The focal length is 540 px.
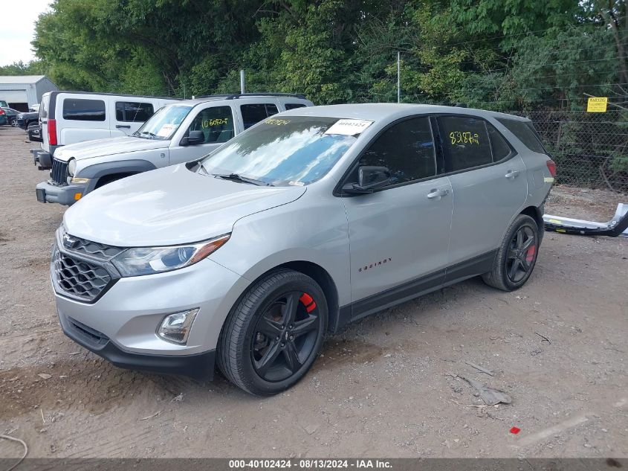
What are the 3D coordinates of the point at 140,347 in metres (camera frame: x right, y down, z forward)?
(-0.98, 0.63, 3.04)

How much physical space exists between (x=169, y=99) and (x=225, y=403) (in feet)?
34.0

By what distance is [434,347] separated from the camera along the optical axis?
13.8 feet

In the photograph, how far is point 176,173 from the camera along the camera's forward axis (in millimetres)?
4441

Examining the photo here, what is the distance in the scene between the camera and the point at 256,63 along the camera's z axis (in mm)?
20516

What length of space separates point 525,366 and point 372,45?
11.9 metres

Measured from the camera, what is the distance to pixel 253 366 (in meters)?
3.31

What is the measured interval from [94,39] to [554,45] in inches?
863

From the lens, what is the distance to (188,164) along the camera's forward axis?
479 centimetres

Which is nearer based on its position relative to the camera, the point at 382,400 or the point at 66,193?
the point at 382,400

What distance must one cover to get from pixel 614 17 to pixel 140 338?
10766 millimetres

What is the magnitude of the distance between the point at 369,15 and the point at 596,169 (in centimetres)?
889

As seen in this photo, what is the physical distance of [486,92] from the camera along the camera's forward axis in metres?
11.3

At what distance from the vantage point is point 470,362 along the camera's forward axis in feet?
13.0

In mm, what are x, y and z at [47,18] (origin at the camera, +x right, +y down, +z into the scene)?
(-20854, -17009, 41938)

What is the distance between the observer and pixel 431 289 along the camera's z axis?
176 inches

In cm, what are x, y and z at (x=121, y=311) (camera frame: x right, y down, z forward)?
(-108, 42, 300)

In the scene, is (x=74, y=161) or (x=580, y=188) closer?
(x=74, y=161)

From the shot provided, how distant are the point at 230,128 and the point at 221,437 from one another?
5913 mm

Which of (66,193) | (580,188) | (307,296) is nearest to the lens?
(307,296)

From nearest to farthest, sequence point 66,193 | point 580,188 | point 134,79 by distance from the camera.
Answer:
point 66,193 → point 580,188 → point 134,79

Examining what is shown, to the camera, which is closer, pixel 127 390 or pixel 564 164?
pixel 127 390

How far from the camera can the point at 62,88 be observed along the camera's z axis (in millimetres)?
50625
